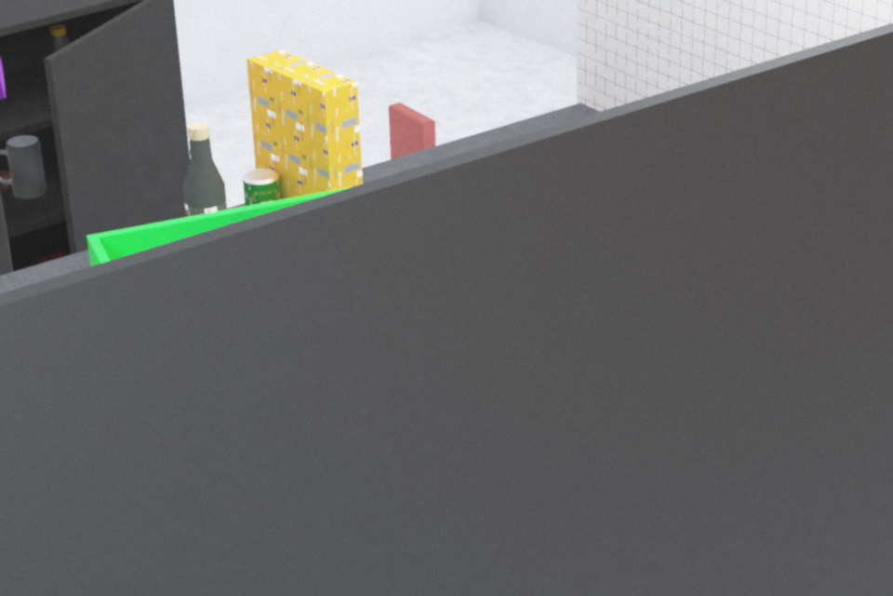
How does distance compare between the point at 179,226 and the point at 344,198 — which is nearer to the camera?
the point at 344,198

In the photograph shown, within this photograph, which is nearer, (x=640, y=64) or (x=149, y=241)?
(x=149, y=241)

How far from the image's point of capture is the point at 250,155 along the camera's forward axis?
5301mm

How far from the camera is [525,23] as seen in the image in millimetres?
6122

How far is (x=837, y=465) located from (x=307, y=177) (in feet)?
2.841

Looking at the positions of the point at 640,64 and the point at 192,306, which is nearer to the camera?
the point at 192,306

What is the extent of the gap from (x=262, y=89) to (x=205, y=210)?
19.7 cm

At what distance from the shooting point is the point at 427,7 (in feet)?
20.162

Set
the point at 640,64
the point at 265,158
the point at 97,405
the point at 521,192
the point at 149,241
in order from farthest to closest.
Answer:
the point at 640,64, the point at 265,158, the point at 149,241, the point at 521,192, the point at 97,405

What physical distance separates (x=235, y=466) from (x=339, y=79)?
3.206 ft

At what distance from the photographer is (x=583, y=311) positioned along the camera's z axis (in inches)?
72.89

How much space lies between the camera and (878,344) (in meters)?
2.173

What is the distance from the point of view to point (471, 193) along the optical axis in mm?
1701

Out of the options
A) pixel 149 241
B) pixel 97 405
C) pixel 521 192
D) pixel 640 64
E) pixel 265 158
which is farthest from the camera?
pixel 640 64

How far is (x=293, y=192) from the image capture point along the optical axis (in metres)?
2.625

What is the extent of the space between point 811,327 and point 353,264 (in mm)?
675

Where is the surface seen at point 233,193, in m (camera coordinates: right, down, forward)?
(-0.606, -0.297, 5.069)

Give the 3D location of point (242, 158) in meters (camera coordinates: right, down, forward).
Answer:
(-0.604, -0.411, 5.284)

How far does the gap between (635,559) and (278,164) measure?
891 mm

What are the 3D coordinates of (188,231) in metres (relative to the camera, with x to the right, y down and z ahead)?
(-0.347, -0.089, 2.403)

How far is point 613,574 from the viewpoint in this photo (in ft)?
6.702

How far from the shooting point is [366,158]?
207.11 inches

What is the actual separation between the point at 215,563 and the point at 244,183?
1.013 meters
